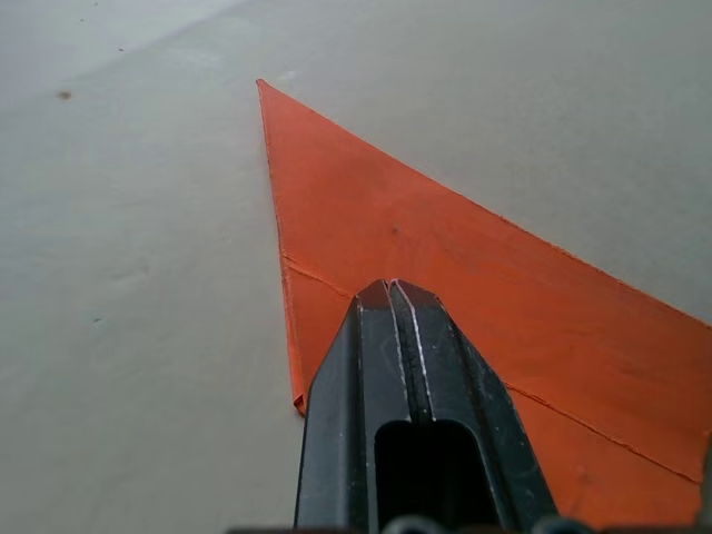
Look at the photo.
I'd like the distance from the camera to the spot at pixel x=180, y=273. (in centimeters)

approx. 11 centimeters

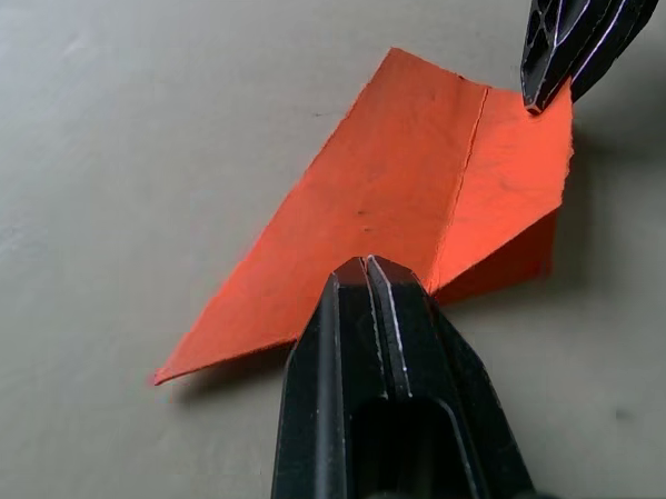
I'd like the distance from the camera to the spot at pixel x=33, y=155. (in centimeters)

approx. 13 centimeters

